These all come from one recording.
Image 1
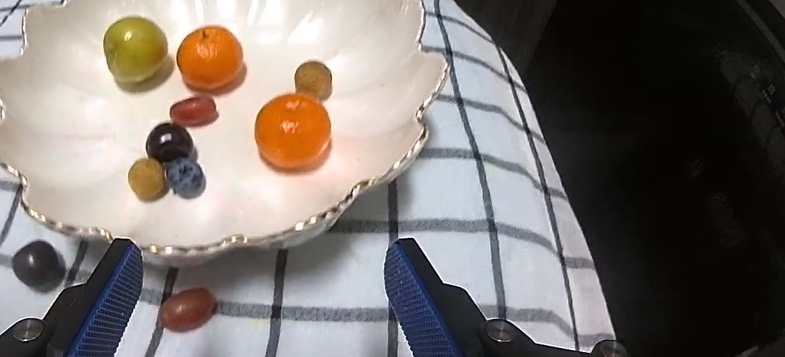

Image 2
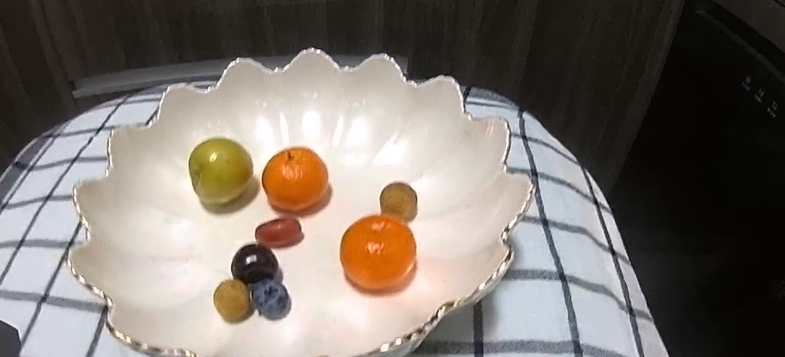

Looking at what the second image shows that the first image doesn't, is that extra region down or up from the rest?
Up

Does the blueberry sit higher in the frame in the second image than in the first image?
No

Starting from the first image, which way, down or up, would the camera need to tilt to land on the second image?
Up

